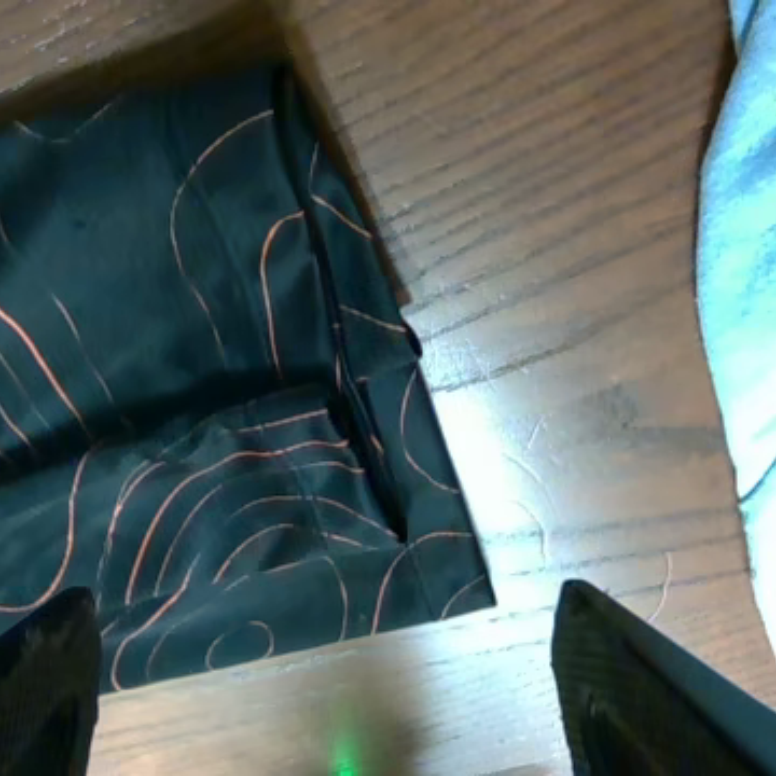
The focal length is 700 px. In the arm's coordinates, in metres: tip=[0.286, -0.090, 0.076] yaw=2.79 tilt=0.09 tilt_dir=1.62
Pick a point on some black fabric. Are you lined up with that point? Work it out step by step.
Black fabric: at (29, 376)
Where the gripper would land: (310, 363)
Offset right in the image: about -0.071 m
Offset up in the image: about -0.008 m
Image right, in the arm's axes = (cos(yaw), sin(yaw)) = (cos(2.79), sin(2.79)) = (-0.939, 0.344)
Image up, in the arm's axes = (-sin(yaw), cos(yaw)) = (-0.344, -0.939)
Move = offset right * image right + offset up * image up = -0.071 * (-0.939, 0.344) + (-0.008) * (-0.344, -0.939) = (0.069, -0.017) m
Goal = tip + move = (0.286, -0.090) + (0.069, -0.017) = (0.355, -0.107) m
Distance to move = sqrt(0.069^2 + (-0.017)^2) = 0.071 m
Lined up (within 0.02 m)? 0.071 >= 0.02, so no
